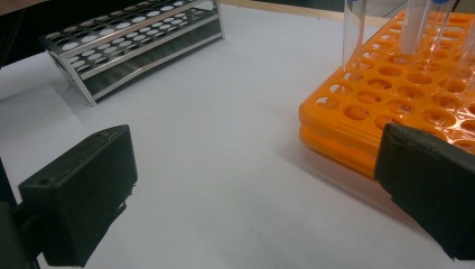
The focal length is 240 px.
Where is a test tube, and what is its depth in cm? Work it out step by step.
Pixel: (352, 40)
Edge pixels: (344, 36), (362, 38)
Size in the image = sqrt((362 - 344)^2 + (38 - 36)^2) = 18 px
Physical size: about 1.4 cm
Depth = focal length * physical size / size in the image = 240 * 1.4 / 18 = 18.7 cm
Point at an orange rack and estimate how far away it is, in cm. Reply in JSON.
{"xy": [402, 92], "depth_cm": 19.1}
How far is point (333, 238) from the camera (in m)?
0.161
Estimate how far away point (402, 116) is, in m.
0.167
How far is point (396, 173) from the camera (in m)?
0.076
